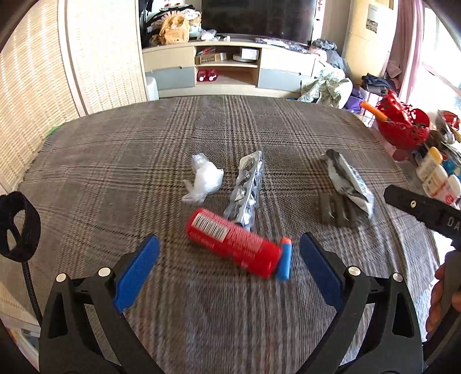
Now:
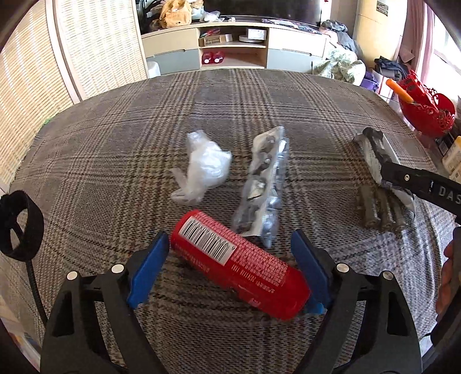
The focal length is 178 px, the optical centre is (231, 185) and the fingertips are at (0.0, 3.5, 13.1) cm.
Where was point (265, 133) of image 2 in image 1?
[248, 155]
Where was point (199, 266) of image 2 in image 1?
[207, 243]
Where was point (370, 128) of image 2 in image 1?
[333, 149]
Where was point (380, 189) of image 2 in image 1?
[338, 195]
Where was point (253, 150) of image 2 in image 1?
[239, 168]
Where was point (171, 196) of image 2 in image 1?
[182, 199]
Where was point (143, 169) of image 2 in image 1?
[158, 179]
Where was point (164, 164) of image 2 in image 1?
[174, 176]
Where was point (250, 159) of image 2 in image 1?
[236, 175]
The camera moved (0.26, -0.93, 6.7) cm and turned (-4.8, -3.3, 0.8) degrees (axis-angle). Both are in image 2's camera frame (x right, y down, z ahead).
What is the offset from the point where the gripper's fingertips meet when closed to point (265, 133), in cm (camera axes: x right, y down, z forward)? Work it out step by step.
Same point in image 1: (248, 155)
Lens distortion: small
Without the rotation = (248, 155) rotated by (4.8, 3.3, -0.8) degrees = (258, 139)
Parallax in x = 258 - 265 = -7 px, too small to triangulate
Depth ≈ 16.9 cm
Right of the camera ≈ 3.4 cm
Down from the camera ≈ -5.2 cm
Offset = (right, down, depth) - fingertips = (3.4, -5.2, 16.9) - (0.0, 3.5, 13.1) = (3.4, -8.7, 3.8) cm
Would closing now pinch that exact spot? no
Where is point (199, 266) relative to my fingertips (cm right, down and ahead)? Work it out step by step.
Same point in image 1: (207, 243)
Lens distortion: too large to triangulate
Depth ≈ 9.7 cm
Right of the camera ≈ -1.9 cm
Down from the camera ≈ 4.8 cm
Offset = (right, down, depth) - fingertips = (-1.9, 4.8, 9.7) - (0.0, 3.5, 13.1) = (-1.9, 1.3, -3.4) cm
Would closing now pinch that exact spot? maybe
